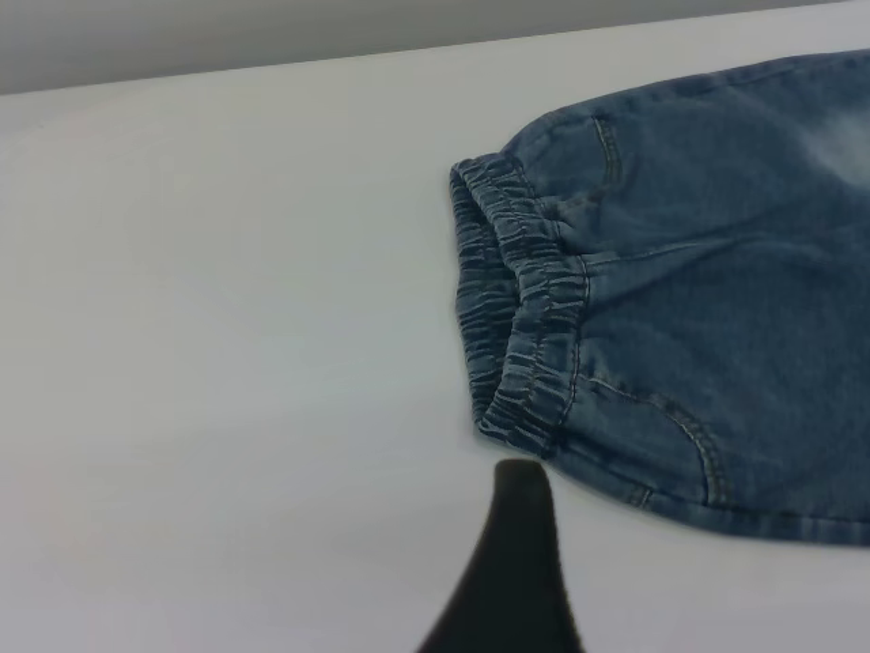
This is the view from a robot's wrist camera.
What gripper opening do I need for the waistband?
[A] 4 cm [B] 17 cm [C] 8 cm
C

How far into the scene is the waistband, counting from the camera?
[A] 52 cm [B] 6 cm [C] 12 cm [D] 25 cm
A

